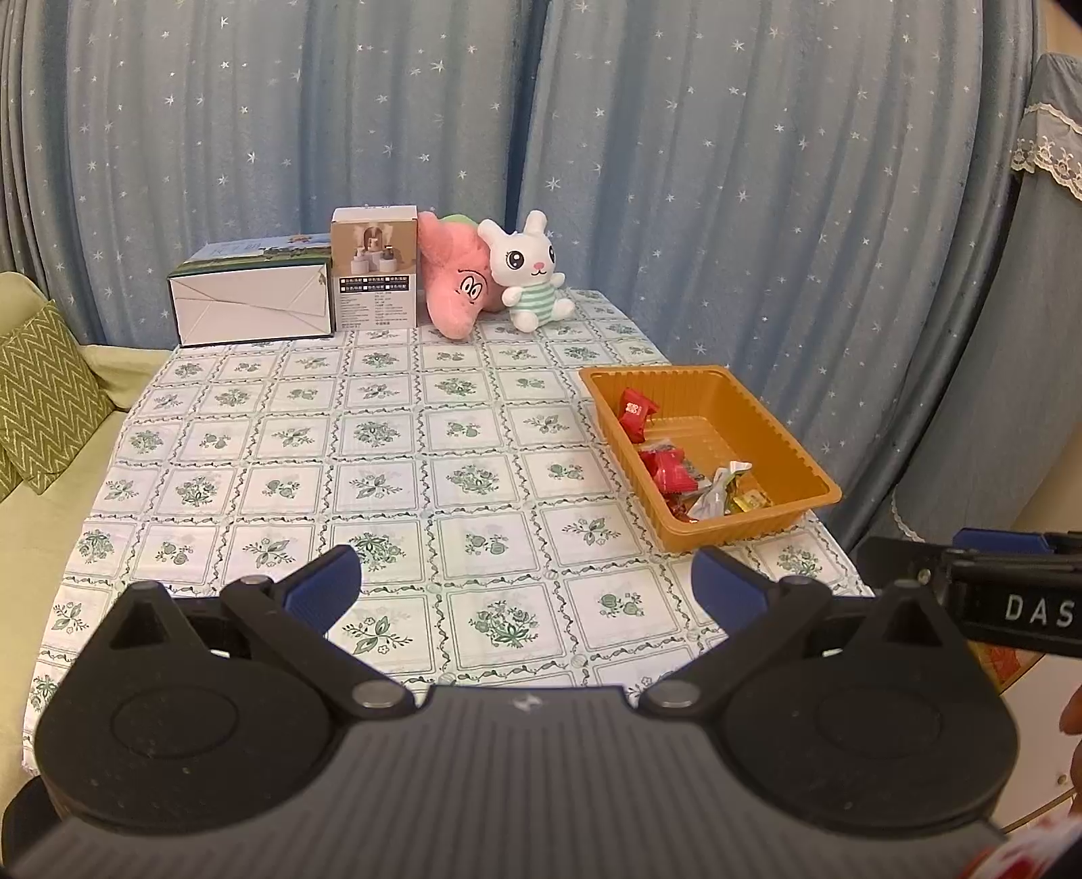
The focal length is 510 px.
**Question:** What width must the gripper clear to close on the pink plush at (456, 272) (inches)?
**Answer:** Probably around 4.4 in.

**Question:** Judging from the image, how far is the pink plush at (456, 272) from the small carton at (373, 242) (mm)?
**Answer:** That's roughly 144 mm.

